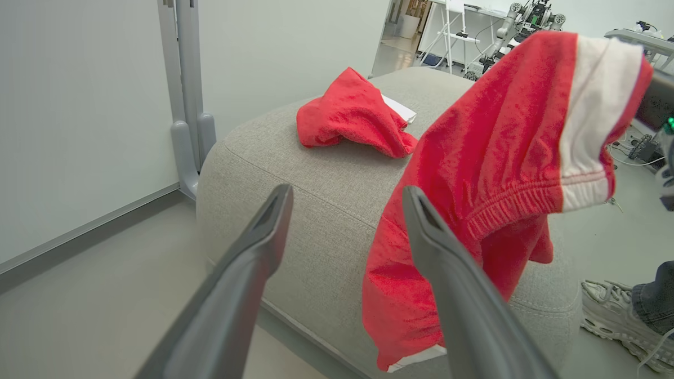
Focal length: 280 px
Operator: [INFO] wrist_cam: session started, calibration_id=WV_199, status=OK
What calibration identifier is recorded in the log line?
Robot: The recorded calibration identifier is WV_199.
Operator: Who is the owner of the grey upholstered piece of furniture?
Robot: The photograph cannot show this.
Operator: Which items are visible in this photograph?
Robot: The photograph shows red and white fabric items, a grey upholstered seat, gripper fingers, a shoe, pale panels, and some equipment in the background.
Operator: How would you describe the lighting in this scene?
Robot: The scene is brightly and fairly evenly lit.
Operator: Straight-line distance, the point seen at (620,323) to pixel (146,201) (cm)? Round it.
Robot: Measured point to point, the point seen at (620,323) and pixel (146,201) are 116 centimeters apart.
